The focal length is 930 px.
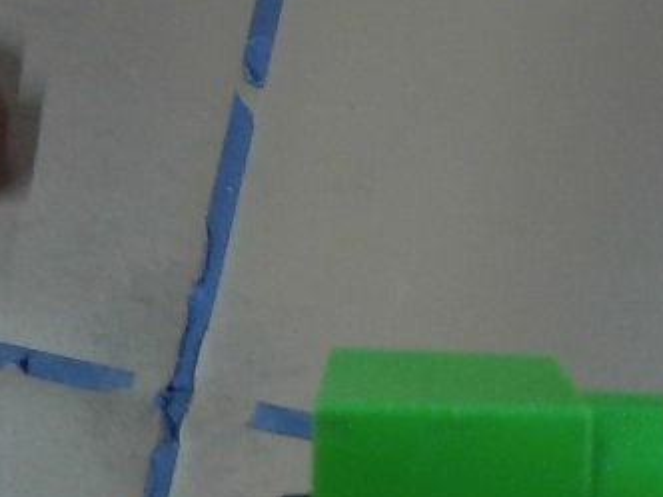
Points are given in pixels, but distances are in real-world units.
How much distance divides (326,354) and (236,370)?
3.4cm

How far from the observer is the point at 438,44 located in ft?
1.145

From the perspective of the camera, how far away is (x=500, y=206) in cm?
34.8

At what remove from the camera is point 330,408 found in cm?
12.5

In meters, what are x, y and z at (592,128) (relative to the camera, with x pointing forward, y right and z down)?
(0.345, 0.099, -0.046)

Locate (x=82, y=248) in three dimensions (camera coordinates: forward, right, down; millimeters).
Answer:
(359, -92, 0)

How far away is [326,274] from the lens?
353 mm

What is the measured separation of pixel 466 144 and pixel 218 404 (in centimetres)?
13.4

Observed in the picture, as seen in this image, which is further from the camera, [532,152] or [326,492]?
[532,152]

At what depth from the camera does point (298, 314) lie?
35.4 centimetres

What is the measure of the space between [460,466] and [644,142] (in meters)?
0.253

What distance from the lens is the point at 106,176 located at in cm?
35.8

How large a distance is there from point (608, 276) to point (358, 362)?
221 mm

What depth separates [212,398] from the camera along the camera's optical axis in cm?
35.6

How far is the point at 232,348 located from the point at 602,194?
5.95 inches

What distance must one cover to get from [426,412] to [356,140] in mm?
236

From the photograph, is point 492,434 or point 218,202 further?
point 218,202

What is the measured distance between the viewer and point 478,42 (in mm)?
348

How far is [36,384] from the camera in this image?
361 mm

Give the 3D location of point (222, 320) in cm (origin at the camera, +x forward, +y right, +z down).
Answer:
(35.6, -4.0, 2.7)

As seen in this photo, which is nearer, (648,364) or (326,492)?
(326,492)
